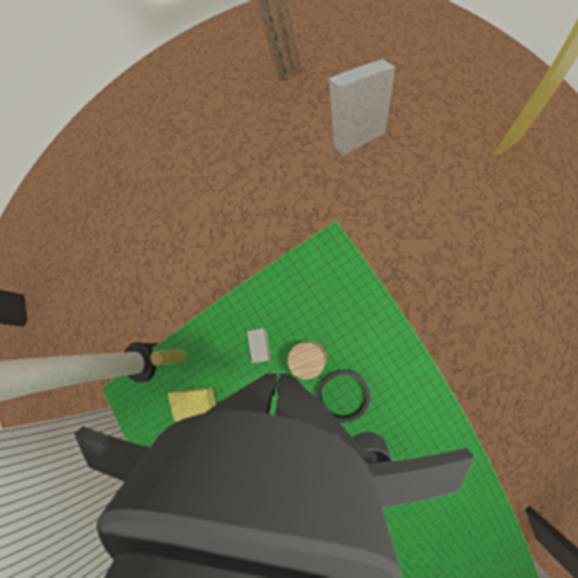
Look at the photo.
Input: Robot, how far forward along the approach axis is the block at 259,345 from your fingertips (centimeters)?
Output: Roughly 31.9 cm.
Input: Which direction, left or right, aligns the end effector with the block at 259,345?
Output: Left.
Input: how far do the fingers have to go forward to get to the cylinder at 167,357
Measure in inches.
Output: Roughly 11.5 in.
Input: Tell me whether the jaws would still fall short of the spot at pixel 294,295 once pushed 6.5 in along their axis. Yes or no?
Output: Yes.
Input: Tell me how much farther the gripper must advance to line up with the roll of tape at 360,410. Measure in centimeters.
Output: Roughly 26.2 cm.
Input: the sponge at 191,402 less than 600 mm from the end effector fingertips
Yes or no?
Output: Yes.
